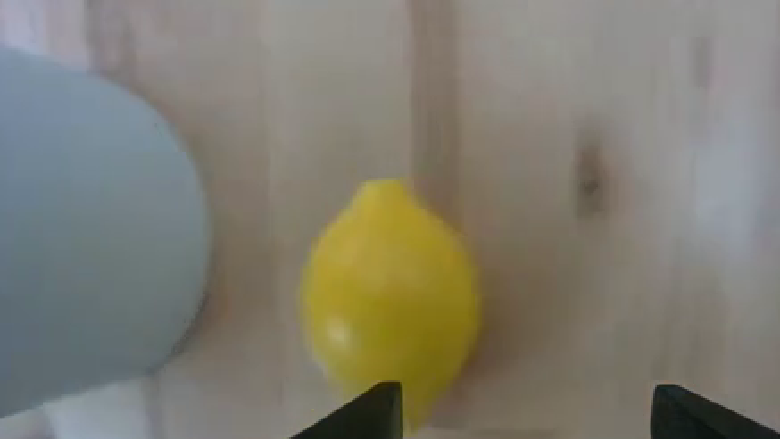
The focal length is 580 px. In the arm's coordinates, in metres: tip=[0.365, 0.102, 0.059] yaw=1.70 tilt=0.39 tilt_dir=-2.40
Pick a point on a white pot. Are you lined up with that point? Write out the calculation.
White pot: at (25, 231)
Spot straight below the gripper: (562, 361)
Gap right in the picture ≈ -0.099 m
Gap up in the picture ≈ 0.034 m
Picture right, in the arm's axes = (cos(yaw), sin(yaw)) = (cos(1.70), sin(1.70)) = (-0.129, 0.992)
Picture up, in the arm's axes = (-sin(yaw), cos(yaw)) = (-0.992, -0.129)
Move = gap right * picture right + gap up * picture up = -0.099 * (-0.129, 0.992) + 0.034 * (-0.992, -0.129) = (-0.021, -0.103) m
Goal = tip + move = (0.365, 0.102) + (-0.021, -0.103) = (0.344, -0.001) m
Length of the move = sqrt((-0.021)^2 + (-0.103)^2) = 0.105 m
Lined up (within 0.02 m)? 0.105 >= 0.02, so no
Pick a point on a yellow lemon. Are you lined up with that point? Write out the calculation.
Yellow lemon: at (391, 320)
Spot straight below the gripper: (562, 361)
Gap right in the picture ≈ -0.038 m
Gap up in the picture ≈ 0.015 m
Picture right, in the arm's axes = (cos(yaw), sin(yaw)) = (cos(1.70), sin(1.70)) = (-0.129, 0.992)
Picture up, in the arm's axes = (-sin(yaw), cos(yaw)) = (-0.992, -0.129)
Move = gap right * picture right + gap up * picture up = -0.038 * (-0.129, 0.992) + 0.015 * (-0.992, -0.129) = (-0.010, -0.040) m
Goal = tip + move = (0.365, 0.102) + (-0.010, -0.040) = (0.355, 0.062) m
Length of the move = sqrt((-0.010)^2 + (-0.040)^2) = 0.041 m
Lined up (within 0.02 m)? 0.041 >= 0.02, so no
